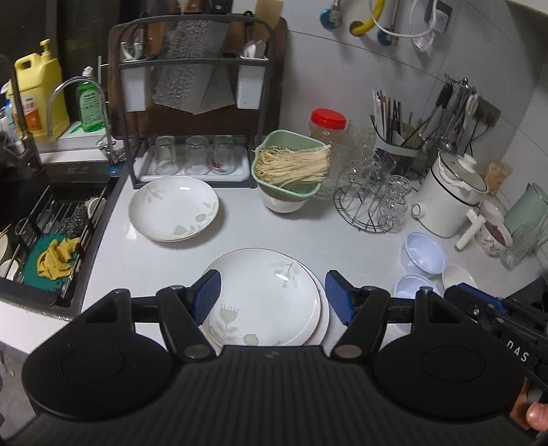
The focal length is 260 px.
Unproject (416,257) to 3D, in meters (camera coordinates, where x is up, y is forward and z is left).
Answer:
(-0.099, 0.528, -0.329)

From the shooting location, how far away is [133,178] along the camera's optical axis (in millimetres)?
509

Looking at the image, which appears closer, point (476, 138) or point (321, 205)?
point (321, 205)

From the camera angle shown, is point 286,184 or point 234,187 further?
point 234,187

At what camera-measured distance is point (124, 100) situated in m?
0.392

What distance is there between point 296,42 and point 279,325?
0.594 meters

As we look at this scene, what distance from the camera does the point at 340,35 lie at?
0.503 meters

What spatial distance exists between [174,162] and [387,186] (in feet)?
1.605

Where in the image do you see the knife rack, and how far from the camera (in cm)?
[192,69], 39.0 cm

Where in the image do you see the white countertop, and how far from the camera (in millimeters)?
(349, 240), 534 millimeters

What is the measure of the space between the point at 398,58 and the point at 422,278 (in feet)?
1.836

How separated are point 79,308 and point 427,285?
0.631 metres

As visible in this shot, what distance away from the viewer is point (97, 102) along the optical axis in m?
0.552

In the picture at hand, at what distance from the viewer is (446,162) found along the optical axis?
52.0 cm

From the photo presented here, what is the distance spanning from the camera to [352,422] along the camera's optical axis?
3.6 centimetres

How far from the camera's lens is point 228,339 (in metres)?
0.339

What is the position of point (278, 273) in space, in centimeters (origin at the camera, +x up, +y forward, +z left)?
(-9.8, 42.3, -0.6)

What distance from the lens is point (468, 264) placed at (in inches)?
21.29

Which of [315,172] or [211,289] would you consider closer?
[211,289]
